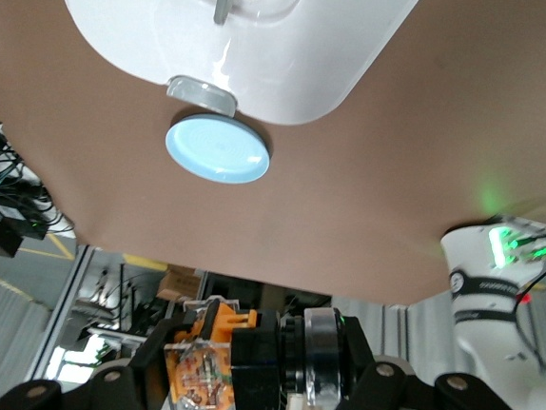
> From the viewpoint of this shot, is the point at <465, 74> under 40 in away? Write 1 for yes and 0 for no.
1
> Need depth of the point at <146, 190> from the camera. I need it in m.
0.850 m
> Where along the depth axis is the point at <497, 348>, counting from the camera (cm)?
63.0 cm
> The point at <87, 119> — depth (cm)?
65.1 cm
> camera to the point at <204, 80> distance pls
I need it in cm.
32.0 cm
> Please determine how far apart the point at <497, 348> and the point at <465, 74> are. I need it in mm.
475 mm
